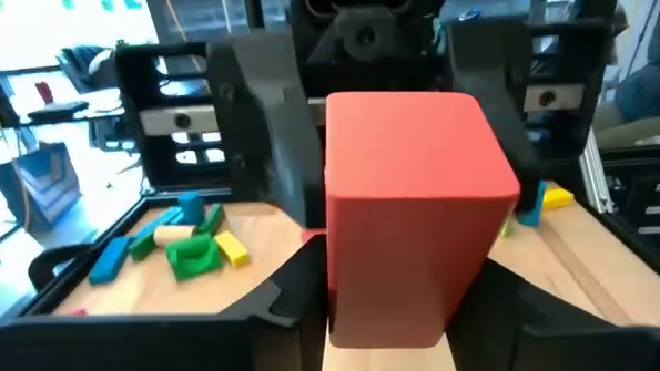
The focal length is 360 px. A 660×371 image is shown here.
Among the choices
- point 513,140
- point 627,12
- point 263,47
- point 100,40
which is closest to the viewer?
point 513,140

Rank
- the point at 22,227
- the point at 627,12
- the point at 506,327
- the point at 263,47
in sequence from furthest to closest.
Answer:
the point at 627,12 → the point at 22,227 → the point at 263,47 → the point at 506,327

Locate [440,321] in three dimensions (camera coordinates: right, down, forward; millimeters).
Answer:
(27, 33, 85)

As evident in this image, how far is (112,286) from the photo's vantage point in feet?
1.53

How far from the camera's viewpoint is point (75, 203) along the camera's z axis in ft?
8.80

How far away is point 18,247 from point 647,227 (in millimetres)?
3034

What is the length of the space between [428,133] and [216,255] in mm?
459

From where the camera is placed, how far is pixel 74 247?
1.645 feet

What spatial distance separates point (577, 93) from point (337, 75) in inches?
3.97

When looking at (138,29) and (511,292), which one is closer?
(511,292)

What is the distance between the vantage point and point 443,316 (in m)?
0.08

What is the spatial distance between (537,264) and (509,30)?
382 millimetres

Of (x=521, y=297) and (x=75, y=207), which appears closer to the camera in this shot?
(x=521, y=297)

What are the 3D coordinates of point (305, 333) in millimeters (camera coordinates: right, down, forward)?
(-4, 25, 60)

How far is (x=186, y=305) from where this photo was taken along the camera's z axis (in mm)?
421

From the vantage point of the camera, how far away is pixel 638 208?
58.1 centimetres

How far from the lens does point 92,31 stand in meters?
3.00

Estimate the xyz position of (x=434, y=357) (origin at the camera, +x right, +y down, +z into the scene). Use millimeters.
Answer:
(96, 159, 324)

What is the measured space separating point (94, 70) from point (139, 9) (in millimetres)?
749

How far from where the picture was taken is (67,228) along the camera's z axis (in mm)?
2433

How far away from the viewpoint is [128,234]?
57.5 cm

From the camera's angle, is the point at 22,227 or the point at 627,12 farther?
the point at 627,12

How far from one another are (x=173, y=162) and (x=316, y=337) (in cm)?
11.5
